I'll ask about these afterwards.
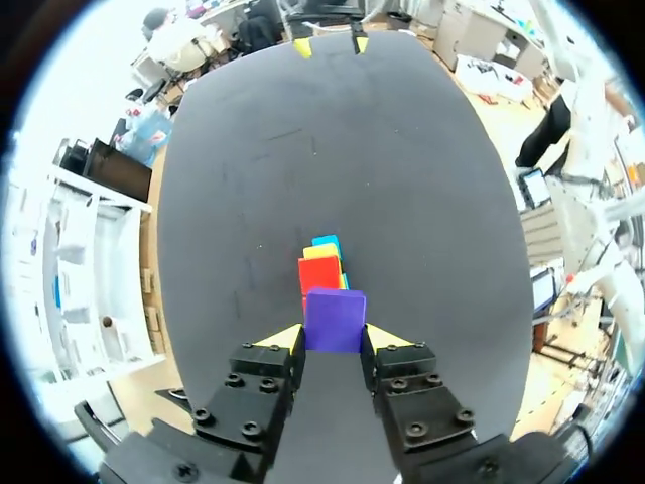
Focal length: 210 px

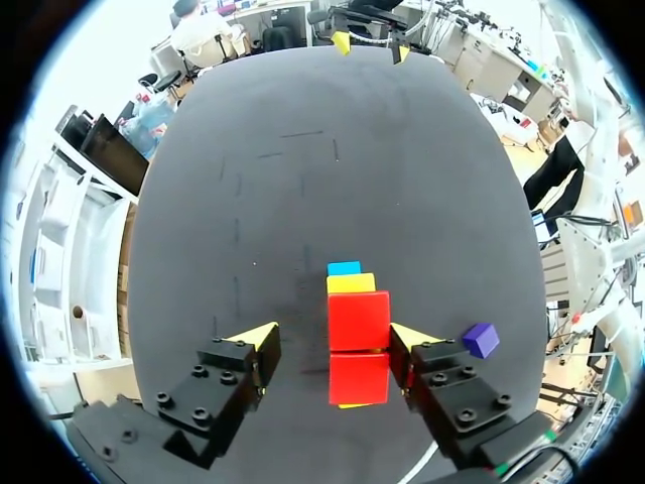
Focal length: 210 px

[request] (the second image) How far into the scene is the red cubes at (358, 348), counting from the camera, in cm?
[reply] 9.9 centimeters.
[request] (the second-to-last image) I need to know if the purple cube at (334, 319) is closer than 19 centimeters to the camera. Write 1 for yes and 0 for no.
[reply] 1
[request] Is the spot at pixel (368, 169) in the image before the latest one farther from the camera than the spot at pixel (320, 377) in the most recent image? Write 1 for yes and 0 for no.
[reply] 1
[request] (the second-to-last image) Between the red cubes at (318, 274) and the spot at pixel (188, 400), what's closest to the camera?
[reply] The red cubes at (318, 274).
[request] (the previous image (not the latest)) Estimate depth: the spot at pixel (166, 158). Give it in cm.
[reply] 35.0 centimeters.
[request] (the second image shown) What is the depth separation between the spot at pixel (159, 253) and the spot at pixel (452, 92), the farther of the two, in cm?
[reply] 9.4 centimeters.
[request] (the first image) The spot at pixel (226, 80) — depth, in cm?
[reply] 36.7 centimeters.
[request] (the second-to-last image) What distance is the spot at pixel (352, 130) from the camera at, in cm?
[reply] 31.1 centimeters.
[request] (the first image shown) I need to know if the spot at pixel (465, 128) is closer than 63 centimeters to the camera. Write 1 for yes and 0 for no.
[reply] 1
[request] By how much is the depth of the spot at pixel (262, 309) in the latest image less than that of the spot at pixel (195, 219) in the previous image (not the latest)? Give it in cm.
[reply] 10.2 centimeters.
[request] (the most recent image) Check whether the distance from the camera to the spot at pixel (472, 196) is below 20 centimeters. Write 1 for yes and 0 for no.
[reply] 0
